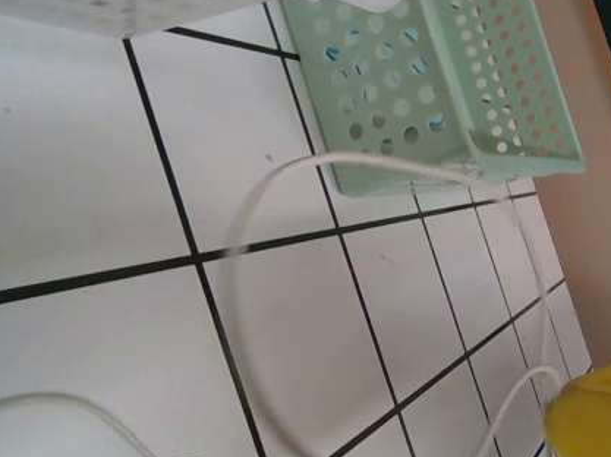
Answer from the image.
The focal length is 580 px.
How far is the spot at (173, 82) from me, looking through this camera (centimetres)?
25.4
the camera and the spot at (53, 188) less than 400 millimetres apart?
Yes.
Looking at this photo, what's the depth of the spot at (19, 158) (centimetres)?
19.2
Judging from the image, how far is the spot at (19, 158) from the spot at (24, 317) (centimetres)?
5.0
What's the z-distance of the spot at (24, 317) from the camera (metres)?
0.176
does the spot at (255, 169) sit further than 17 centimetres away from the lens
Yes.
